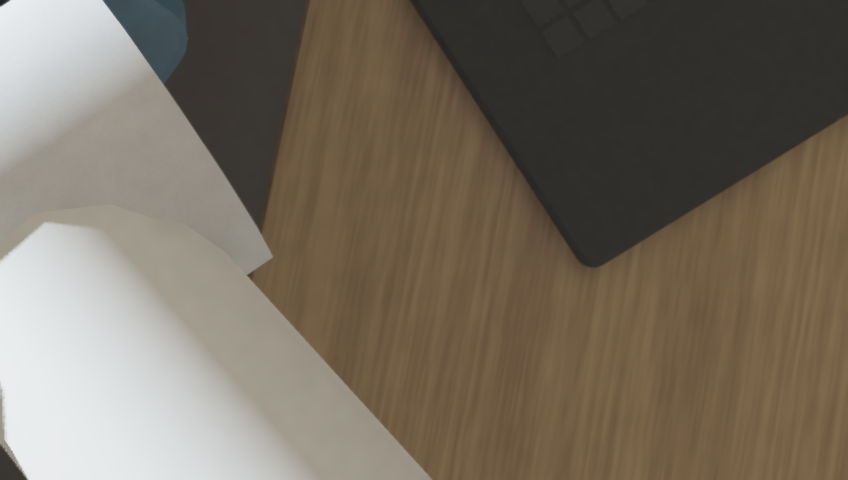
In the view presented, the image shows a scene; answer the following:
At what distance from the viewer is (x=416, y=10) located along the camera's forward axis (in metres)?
0.992

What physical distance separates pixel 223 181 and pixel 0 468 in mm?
480

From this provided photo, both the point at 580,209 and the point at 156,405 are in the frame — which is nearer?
the point at 156,405

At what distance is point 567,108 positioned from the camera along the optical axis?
0.973m

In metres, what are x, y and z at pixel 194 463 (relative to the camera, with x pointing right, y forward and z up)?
(-0.042, 0.358, -0.041)

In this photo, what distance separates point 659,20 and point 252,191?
2.037 ft

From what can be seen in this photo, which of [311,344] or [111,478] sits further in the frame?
[311,344]

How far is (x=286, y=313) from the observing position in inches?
37.93

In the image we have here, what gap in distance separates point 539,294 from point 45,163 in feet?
1.937

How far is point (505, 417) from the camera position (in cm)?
95.4

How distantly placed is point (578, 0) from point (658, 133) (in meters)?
0.079

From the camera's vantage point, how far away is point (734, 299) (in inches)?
38.02

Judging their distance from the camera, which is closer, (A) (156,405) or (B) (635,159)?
(A) (156,405)

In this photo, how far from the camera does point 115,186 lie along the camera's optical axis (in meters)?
0.395

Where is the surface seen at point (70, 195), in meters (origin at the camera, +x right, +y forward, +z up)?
(-0.072, 0.393, 0.009)

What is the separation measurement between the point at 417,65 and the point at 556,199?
0.331 feet

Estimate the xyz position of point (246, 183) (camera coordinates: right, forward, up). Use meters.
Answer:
(-0.137, 1.497, 0.044)

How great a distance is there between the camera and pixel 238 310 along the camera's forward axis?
1.262 feet

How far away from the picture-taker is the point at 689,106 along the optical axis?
3.192 feet

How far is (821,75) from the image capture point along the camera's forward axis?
3.204ft

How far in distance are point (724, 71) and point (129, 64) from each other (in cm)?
61.9
